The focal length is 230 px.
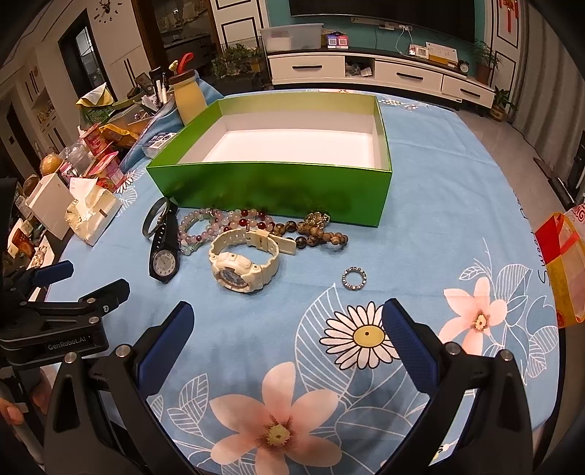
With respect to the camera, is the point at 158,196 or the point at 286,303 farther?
the point at 158,196

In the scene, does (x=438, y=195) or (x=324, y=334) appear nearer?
(x=324, y=334)

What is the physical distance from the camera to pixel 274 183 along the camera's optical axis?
0.21m

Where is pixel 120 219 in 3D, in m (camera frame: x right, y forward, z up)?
(-0.274, 0.289, 0.029)

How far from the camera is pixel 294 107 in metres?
0.32

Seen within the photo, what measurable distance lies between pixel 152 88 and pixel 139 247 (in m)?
0.51

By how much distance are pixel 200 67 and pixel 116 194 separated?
3.54 metres

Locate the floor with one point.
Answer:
[490, 135]

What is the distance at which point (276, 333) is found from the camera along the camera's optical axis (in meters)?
0.17

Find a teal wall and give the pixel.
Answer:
(277, 18)

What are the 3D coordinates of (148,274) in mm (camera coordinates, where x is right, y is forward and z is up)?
(-164, 224, -42)

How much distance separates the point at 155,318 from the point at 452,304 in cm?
29.1

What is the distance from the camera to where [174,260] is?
0.22 meters

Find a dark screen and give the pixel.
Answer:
(384, 11)

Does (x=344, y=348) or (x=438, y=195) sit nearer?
(x=344, y=348)

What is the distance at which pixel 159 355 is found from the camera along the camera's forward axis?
7.0 cm

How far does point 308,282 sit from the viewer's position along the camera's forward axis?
0.653ft

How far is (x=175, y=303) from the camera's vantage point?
19.9 centimetres

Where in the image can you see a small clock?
[463, 66]

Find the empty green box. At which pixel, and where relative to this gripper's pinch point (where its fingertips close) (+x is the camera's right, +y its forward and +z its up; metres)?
(270, 182), offset (-0.018, 0.078, 0.088)

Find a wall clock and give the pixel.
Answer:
(108, 11)

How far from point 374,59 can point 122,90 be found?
2884mm

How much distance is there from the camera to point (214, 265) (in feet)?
0.59
